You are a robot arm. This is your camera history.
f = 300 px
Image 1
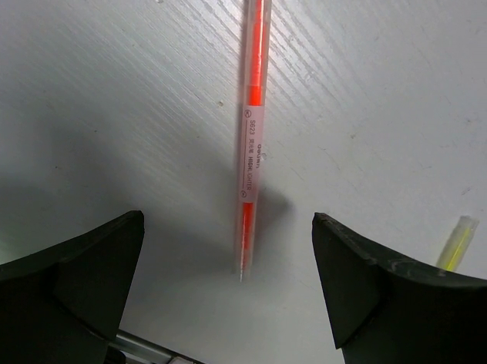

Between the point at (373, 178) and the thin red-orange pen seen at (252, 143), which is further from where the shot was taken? the point at (373, 178)
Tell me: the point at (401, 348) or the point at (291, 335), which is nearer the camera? the point at (401, 348)
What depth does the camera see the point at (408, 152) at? 0.175 metres
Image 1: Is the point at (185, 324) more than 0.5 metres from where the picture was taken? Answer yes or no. no
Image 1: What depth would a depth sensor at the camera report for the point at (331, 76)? 0.146 metres
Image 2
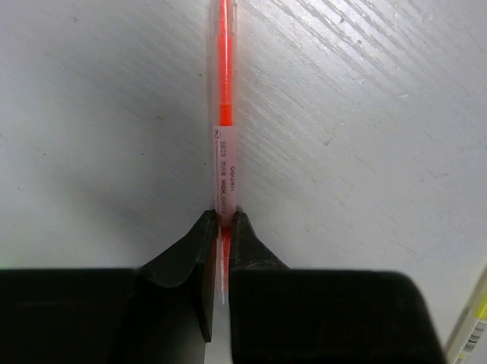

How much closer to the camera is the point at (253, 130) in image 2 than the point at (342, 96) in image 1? 0.022 metres
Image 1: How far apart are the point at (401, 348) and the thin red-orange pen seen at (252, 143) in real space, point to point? 0.098 metres
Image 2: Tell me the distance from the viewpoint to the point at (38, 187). 0.140 metres
